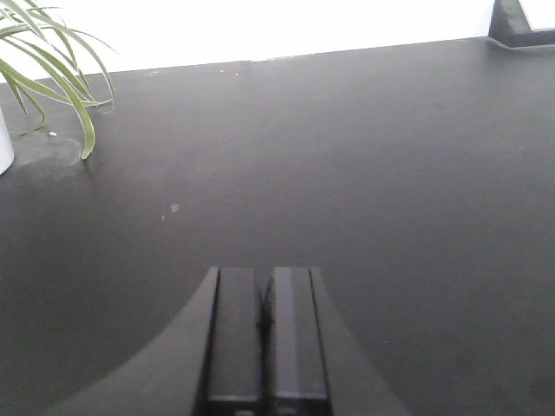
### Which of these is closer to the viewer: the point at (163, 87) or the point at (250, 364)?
the point at (250, 364)

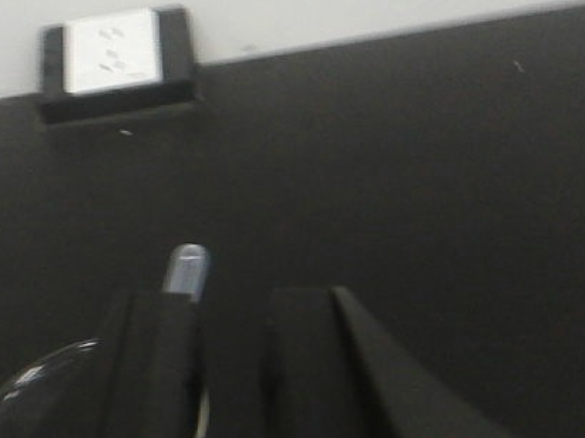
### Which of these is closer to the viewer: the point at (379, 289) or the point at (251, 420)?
the point at (251, 420)

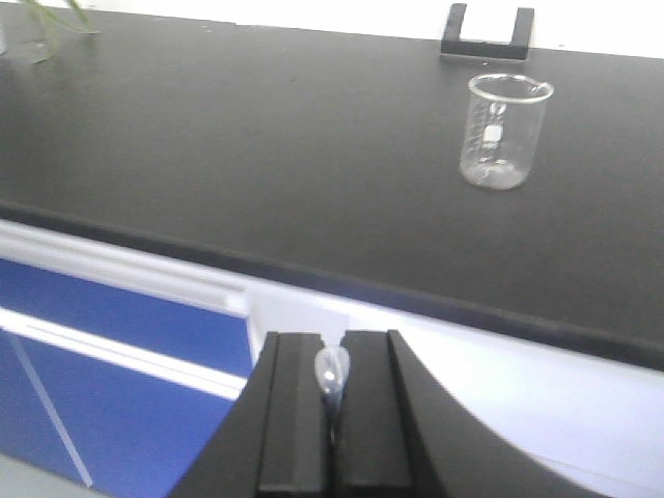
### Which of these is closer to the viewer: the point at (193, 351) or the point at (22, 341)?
the point at (193, 351)

